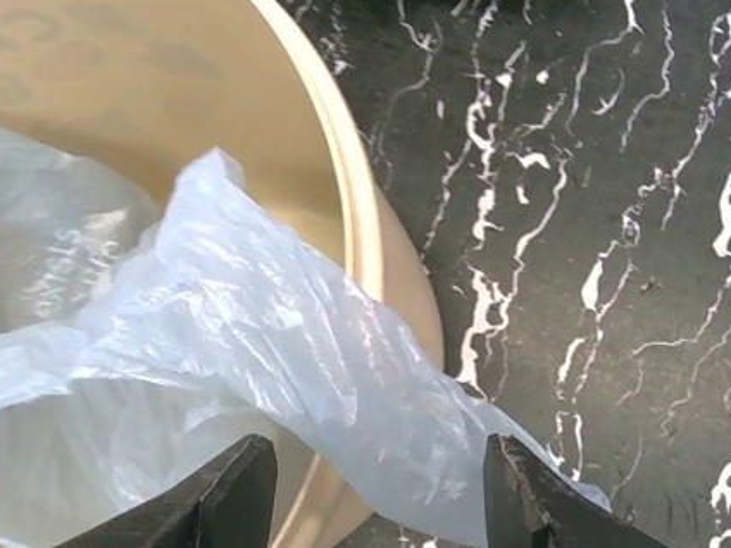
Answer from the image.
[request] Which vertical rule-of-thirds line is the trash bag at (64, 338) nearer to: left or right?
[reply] Left
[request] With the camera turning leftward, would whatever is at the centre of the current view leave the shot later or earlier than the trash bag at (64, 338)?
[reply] Earlier
